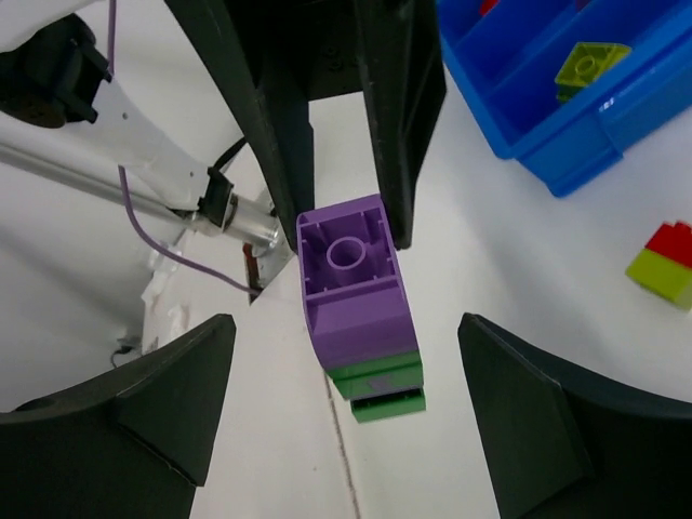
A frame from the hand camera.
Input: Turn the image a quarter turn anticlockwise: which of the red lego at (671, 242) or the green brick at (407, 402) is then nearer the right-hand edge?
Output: the green brick
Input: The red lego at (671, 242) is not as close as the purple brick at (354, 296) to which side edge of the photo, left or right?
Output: left
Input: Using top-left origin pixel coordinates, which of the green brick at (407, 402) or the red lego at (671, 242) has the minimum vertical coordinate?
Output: the red lego
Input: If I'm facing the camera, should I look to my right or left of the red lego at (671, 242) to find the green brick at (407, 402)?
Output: right
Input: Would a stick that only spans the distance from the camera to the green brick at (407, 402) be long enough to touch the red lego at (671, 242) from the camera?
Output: no
